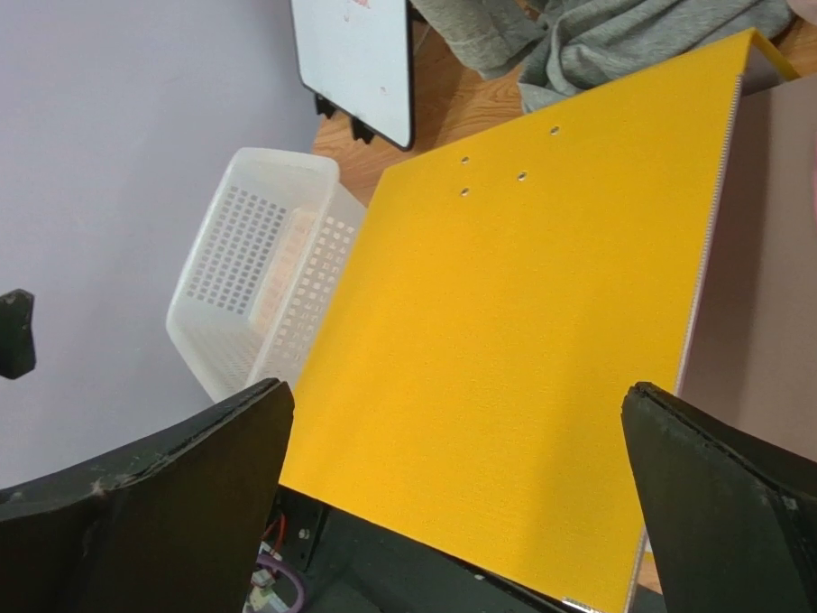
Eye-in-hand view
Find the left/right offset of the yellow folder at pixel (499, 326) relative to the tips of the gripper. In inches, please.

right 1.0 in

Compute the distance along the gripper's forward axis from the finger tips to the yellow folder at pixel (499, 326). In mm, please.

about 120 mm

